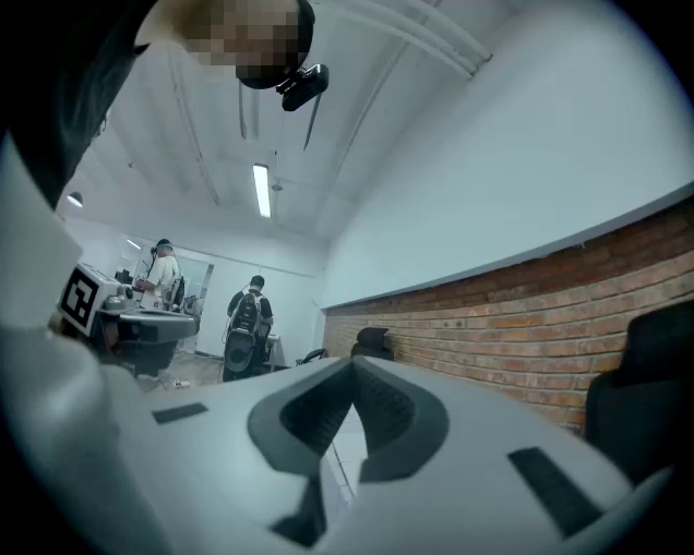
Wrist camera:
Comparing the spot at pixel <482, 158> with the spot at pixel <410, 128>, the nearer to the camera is the spot at pixel <482, 158>.
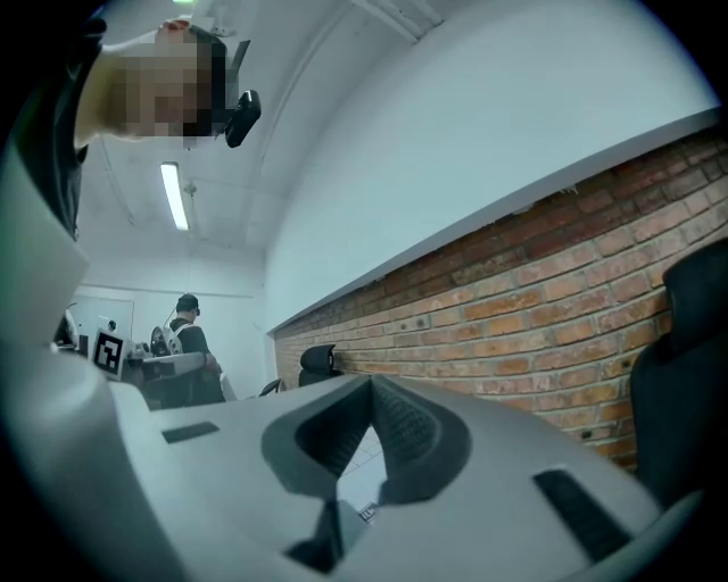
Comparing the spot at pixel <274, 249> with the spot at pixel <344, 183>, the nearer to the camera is the spot at pixel <344, 183>.
